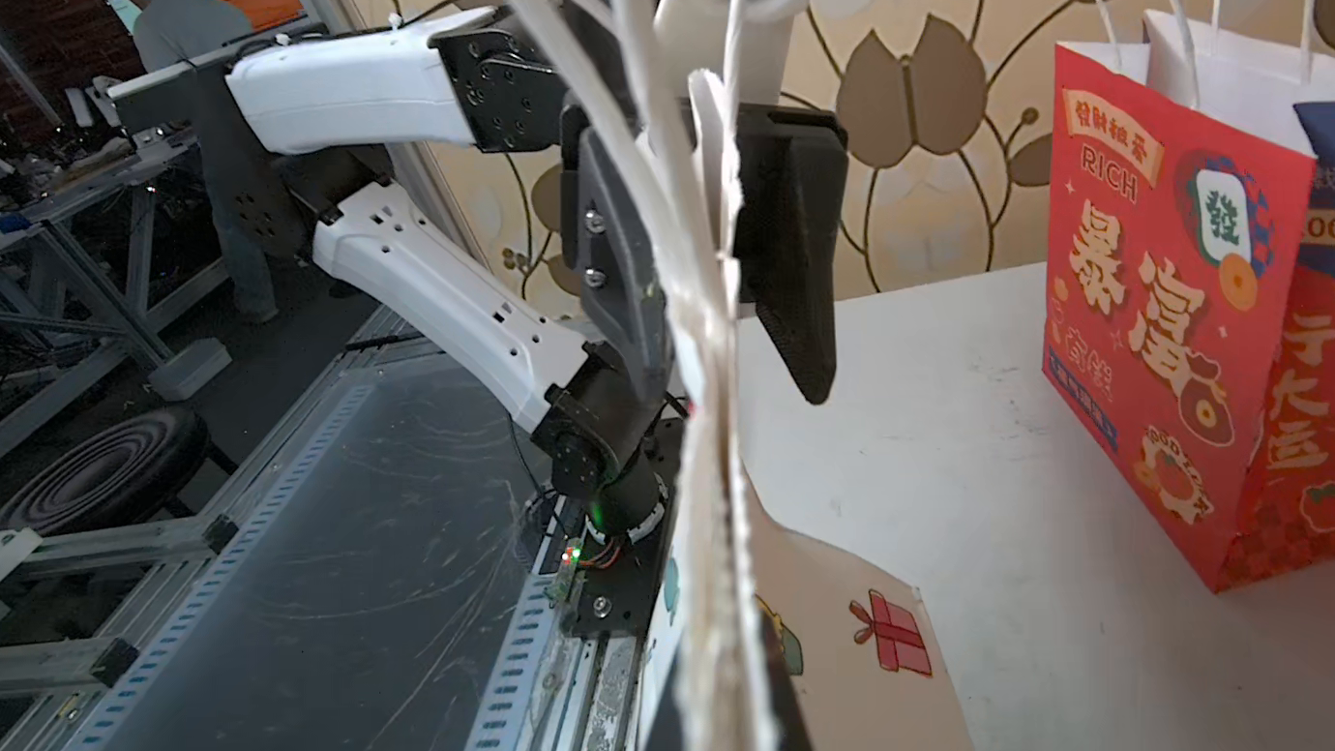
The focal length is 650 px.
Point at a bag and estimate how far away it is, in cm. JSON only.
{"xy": [1244, 218], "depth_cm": 30.3}
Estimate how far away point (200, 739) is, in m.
0.507
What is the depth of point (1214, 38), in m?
0.374
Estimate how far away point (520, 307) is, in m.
0.486
